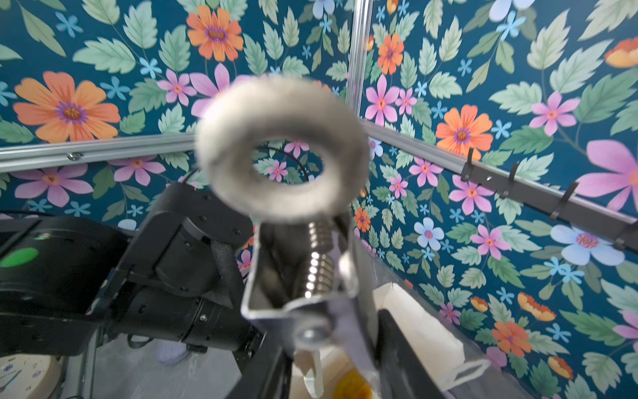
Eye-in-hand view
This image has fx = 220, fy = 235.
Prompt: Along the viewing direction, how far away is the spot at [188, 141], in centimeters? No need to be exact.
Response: Around 48 cm

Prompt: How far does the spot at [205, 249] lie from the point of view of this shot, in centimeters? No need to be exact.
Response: Around 16 cm

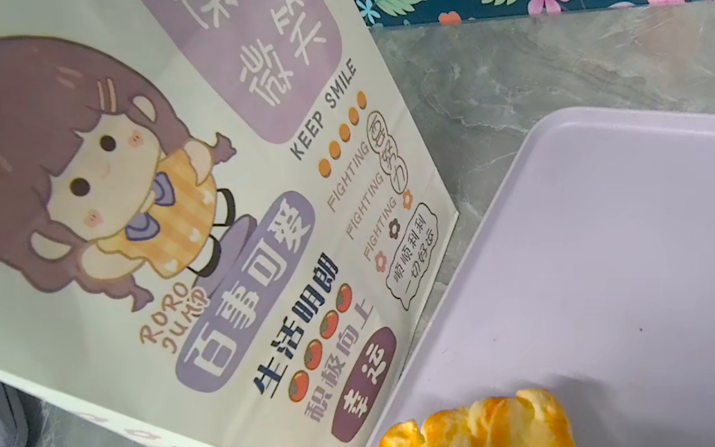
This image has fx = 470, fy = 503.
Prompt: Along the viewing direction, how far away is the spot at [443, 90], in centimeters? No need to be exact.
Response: Around 49 cm

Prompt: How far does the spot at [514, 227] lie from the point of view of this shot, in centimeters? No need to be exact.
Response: Around 34 cm

